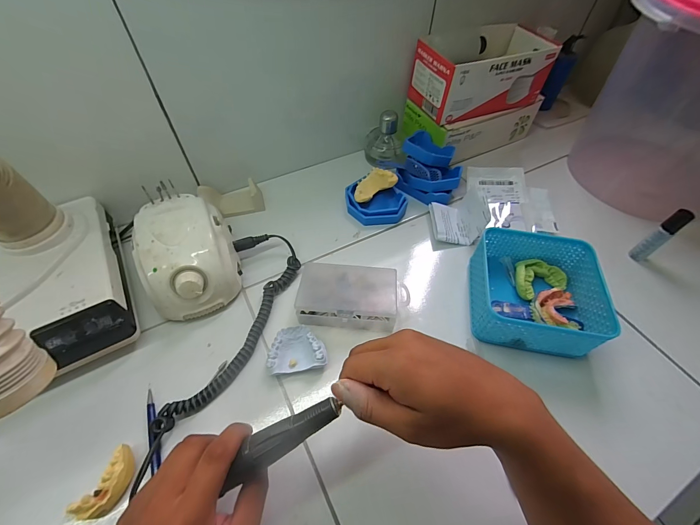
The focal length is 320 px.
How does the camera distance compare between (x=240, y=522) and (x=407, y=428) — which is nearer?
(x=407, y=428)

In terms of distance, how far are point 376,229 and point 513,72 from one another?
30.7 centimetres

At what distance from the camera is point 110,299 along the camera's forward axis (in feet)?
1.090

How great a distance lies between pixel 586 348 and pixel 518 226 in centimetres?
19.3

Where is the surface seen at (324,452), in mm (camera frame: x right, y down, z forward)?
(-24, 183, 310)

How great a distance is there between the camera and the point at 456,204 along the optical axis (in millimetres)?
506

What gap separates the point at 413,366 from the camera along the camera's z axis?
21.4 cm

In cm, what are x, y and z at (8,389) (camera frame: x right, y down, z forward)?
(-23.6, 8.8, 22.1)

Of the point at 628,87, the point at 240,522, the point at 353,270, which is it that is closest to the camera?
the point at 240,522

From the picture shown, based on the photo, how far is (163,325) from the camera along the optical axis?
1.268ft

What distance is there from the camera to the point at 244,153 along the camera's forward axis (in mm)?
576

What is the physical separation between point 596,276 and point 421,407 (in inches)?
11.55

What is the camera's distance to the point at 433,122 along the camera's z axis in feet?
1.674

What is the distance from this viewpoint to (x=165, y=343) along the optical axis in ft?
1.225

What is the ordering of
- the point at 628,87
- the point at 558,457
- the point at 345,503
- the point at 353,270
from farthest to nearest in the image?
the point at 628,87 → the point at 353,270 → the point at 345,503 → the point at 558,457

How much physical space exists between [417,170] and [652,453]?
0.425 m

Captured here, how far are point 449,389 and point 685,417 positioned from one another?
0.321m

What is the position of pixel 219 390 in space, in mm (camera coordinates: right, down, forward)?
(-137, 135, 338)

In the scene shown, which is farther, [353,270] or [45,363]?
[353,270]

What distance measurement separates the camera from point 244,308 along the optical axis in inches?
15.83

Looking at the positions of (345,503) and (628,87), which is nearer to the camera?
(345,503)

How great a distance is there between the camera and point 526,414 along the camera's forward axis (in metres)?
0.213
